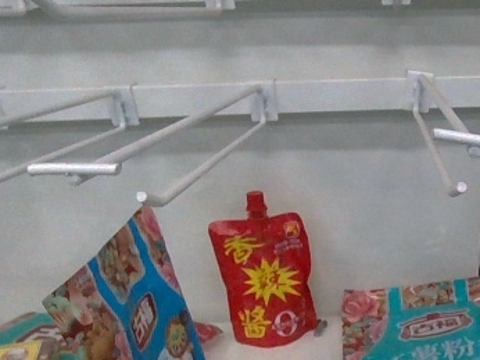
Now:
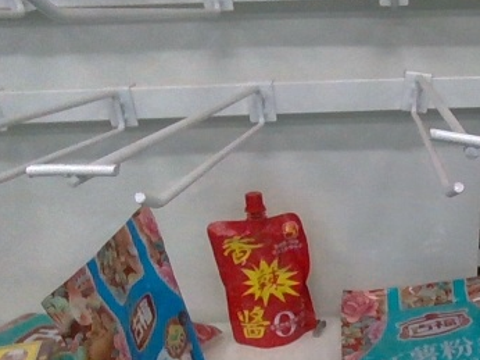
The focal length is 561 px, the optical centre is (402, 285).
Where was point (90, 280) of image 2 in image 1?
[91, 279]
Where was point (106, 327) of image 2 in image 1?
[107, 326]
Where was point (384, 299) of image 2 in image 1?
[386, 299]
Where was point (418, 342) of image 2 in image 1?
[419, 342]
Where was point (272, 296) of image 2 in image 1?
[273, 296]
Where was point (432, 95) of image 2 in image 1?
[434, 94]
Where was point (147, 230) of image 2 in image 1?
[148, 229]
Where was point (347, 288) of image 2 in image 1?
[348, 288]
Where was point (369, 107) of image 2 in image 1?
[371, 107]
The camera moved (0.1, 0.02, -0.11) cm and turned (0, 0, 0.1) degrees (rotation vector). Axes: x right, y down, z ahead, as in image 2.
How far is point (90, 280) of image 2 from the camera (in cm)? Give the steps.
Same point in image 1: (91, 279)
Lens distortion: small
With the camera's turn undone = (91, 279) rotated by (0, 0, -0.1) degrees = (91, 280)
Shift in x = 91 - 90 = 1 px, too small to triangulate
Depth by eye ≈ 32.6 cm
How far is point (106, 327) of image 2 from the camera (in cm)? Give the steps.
Same point in image 1: (107, 326)
Lens distortion: small
With the camera's turn undone = (107, 326) rotated by (0, 0, -0.1) degrees = (107, 327)
Shift in x = 107 - 106 = 1 px, too small to triangulate
Depth by eye ≈ 32.8 cm
